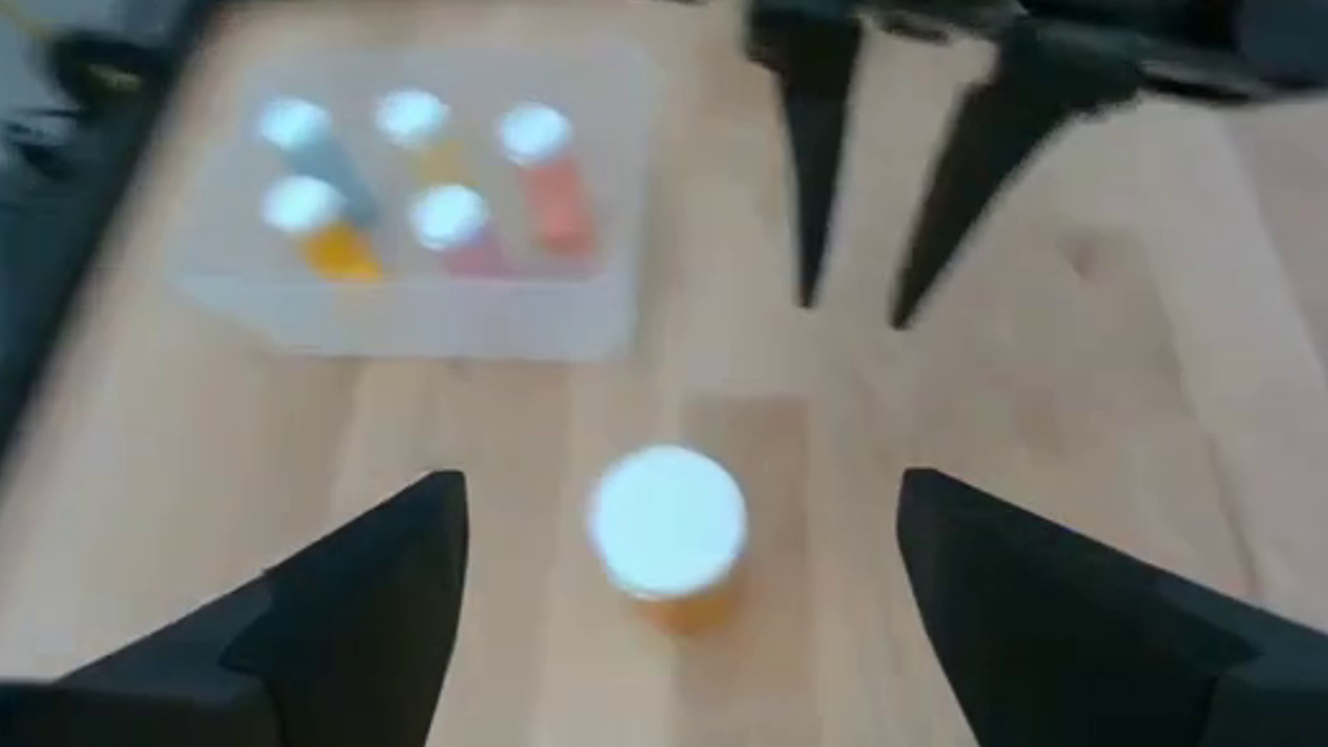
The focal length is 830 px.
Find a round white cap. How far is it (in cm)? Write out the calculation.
Pixel: (666, 503)
Edges: (590, 522), (745, 522)
Size in pixels = 745 − 590 = 155 px
Actual size ≈ 4.5 cm
Distance = focal length × actual size ÷ size in pixels = 830 × 4.5 ÷ 155 = 24.1 cm
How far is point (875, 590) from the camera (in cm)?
28.2
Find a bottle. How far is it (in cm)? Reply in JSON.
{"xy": [536, 131], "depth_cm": 32.8}
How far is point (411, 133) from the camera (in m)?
0.339
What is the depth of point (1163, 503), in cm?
28.1
